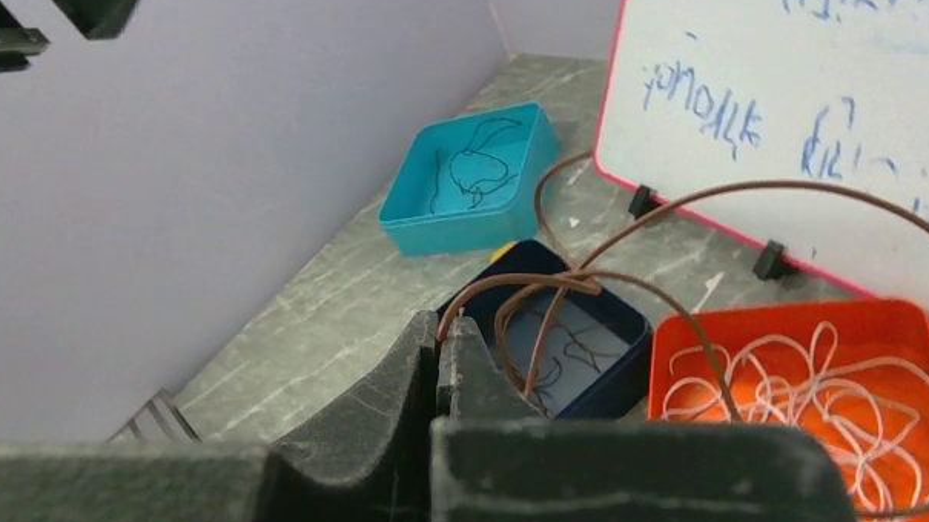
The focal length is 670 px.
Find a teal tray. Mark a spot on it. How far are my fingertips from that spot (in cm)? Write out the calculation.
Where the fingertips would meet: at (446, 329), depth ≈ 14.9 cm
Teal tray: at (418, 221), depth ≈ 76.0 cm
Ahead = object depth − fingertip depth = 76.0 − 14.9 = 61.1 cm
Right of the fingertips ≈ -5.6 cm
Down from the fingertips ≈ -4.6 cm
Straight-line distance = √(ahead² + right² + down²) = √(61.1² + (-5.6)² + (-4.6)²) = 61.5 cm
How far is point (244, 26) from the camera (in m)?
0.78
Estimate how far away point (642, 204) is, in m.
0.66
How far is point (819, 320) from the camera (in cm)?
48.3
